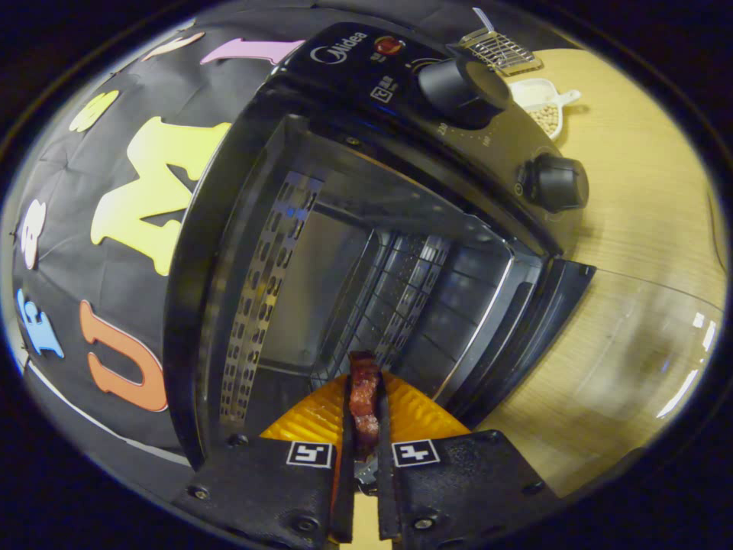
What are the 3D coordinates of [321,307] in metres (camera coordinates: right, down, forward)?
(-0.058, 0.048, 0.313)

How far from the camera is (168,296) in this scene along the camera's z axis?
66 mm

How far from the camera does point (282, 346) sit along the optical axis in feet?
0.996

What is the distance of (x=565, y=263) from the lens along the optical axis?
0.361 ft

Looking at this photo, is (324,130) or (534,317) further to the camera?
(534,317)

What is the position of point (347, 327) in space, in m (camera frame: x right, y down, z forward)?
(-0.023, 0.073, 0.292)

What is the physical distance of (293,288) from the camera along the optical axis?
0.298 metres

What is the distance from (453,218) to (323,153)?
0.075m

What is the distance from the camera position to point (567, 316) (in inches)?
4.09

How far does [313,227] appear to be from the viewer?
0.285 metres

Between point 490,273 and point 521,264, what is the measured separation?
0.024m

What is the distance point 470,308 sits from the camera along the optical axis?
153 mm

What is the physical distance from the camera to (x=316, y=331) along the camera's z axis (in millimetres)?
317

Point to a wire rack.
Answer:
(389, 298)

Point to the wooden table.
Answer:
(641,191)

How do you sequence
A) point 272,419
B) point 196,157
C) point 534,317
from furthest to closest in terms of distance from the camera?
point 196,157 → point 272,419 → point 534,317

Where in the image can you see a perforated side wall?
(267, 290)

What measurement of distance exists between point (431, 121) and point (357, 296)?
0.253 m

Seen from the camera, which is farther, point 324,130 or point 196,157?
point 196,157

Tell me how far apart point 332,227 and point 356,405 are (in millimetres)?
240

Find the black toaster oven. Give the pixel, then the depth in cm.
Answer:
(397, 99), 5.8 cm
